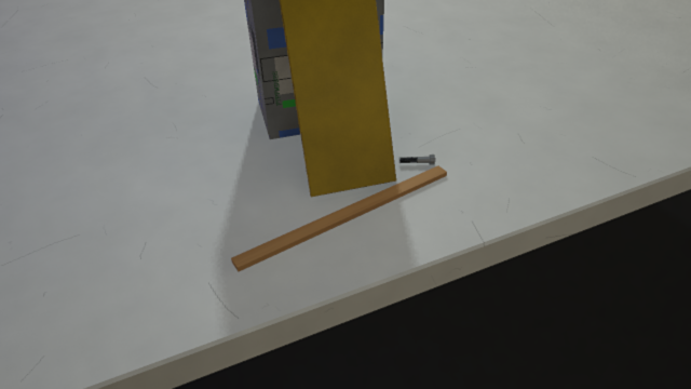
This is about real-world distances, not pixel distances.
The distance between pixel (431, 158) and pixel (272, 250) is 16.3 cm.
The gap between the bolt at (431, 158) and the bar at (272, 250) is 0.5 cm.
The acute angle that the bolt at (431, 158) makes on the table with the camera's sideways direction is 1°.
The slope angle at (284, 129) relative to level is 90°.
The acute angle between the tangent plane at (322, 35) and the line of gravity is 27°.
